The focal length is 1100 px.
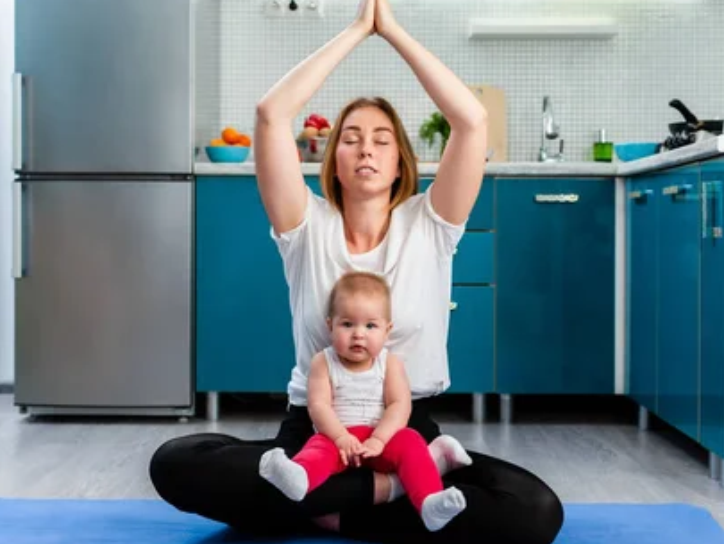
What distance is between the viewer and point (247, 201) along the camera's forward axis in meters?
3.83

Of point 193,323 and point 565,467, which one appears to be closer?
point 565,467

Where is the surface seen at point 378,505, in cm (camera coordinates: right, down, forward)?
(3, 45, 213)

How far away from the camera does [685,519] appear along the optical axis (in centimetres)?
238

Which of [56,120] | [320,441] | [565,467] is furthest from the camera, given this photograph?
[56,120]

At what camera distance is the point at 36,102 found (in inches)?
150

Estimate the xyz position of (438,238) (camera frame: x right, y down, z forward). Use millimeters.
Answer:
(159, -68, 2271)

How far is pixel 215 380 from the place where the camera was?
384cm

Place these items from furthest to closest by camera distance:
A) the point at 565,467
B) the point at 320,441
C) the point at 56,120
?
the point at 56,120 → the point at 565,467 → the point at 320,441

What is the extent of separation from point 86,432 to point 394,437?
1.83 meters

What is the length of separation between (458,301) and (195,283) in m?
0.92

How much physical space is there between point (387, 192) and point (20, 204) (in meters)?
1.96

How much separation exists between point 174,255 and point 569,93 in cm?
175

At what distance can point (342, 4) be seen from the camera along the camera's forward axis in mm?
4423

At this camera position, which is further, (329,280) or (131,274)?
(131,274)

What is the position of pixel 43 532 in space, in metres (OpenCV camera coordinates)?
(-0.65, 0.53, 2.23)

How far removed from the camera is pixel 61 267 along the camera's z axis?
150 inches

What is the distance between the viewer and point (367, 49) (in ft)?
14.6

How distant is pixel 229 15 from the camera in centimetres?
444

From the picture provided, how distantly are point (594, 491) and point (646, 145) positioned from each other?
4.95ft

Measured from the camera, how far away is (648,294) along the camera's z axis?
11.6 ft

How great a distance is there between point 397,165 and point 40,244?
1.94 meters
